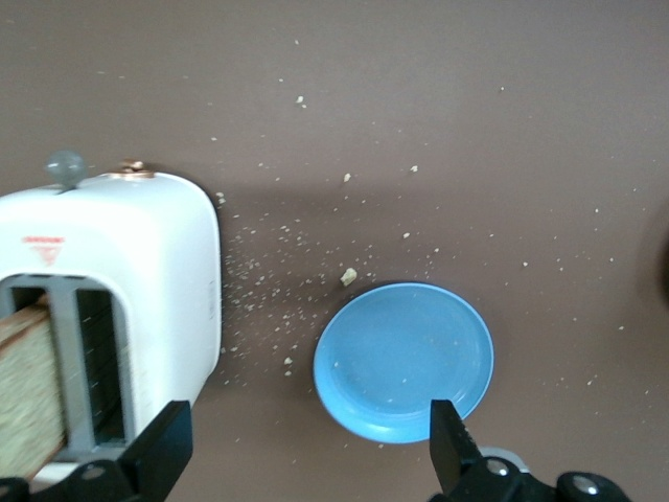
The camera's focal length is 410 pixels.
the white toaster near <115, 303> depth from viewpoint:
269 mm
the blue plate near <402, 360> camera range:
462 mm
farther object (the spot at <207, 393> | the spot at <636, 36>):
The spot at <207, 393>
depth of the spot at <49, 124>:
384 mm
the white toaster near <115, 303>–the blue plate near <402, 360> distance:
307 mm
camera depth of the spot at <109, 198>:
267 mm
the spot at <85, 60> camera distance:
370 mm
